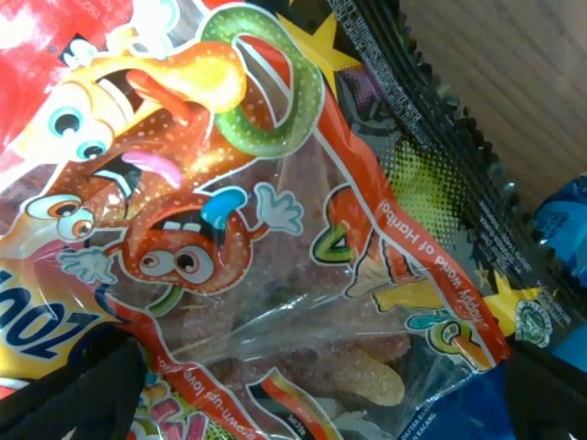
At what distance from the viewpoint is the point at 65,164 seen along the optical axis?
74 millimetres

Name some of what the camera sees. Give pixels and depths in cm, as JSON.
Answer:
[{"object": "gummy bag", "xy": [253, 245], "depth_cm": 8.5}]

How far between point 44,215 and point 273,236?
0.142 feet

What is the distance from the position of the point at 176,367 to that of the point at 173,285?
0.02 metres

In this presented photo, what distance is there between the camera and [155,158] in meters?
0.08

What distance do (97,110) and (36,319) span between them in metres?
0.04

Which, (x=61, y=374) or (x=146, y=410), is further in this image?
(x=146, y=410)

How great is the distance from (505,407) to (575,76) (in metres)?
0.11

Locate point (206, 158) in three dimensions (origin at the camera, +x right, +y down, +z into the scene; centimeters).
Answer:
(-1.7, -1.2, 7.8)

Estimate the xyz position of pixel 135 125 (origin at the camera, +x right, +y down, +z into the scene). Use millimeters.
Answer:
(-29, -17, 75)

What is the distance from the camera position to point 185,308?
89 millimetres

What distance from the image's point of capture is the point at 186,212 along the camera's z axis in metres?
0.08

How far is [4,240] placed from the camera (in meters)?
0.08

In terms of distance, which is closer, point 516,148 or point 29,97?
point 29,97

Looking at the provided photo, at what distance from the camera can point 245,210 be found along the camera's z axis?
0.268 feet

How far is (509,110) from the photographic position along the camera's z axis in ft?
0.41

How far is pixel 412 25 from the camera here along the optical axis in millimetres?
112

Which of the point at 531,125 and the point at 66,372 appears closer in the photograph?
the point at 66,372
